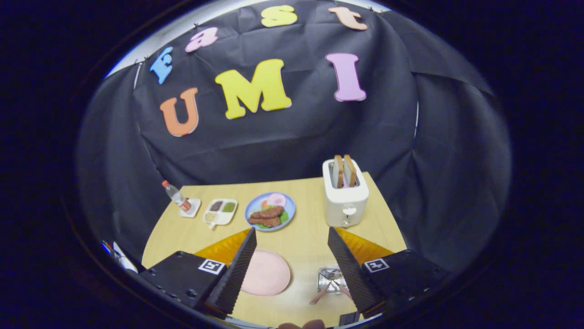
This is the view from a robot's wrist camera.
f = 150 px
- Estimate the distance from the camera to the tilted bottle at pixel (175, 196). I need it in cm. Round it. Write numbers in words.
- forty-eight centimetres
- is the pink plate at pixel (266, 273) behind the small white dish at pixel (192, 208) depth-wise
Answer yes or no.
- no
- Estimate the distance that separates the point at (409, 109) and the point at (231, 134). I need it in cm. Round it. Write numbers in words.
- one hundred centimetres
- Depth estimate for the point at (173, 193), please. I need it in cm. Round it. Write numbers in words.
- forty-seven centimetres
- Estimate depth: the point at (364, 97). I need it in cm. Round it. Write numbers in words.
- fifty-nine centimetres
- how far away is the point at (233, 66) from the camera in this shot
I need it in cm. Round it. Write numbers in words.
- fifty-one centimetres
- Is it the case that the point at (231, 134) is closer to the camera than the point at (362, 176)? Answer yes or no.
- no
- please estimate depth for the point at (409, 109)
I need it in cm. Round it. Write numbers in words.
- fifty-seven centimetres
